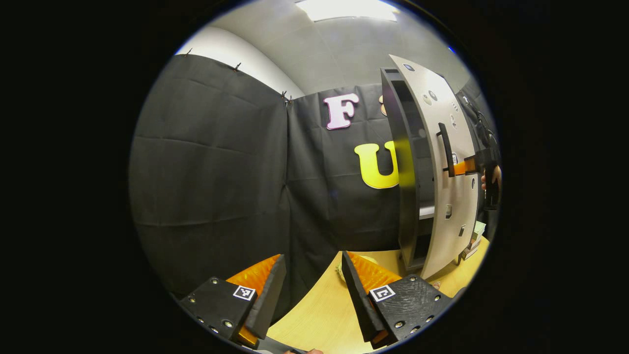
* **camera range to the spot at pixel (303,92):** 289.4cm
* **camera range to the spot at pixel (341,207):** 101.1cm
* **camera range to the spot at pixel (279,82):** 201.5cm
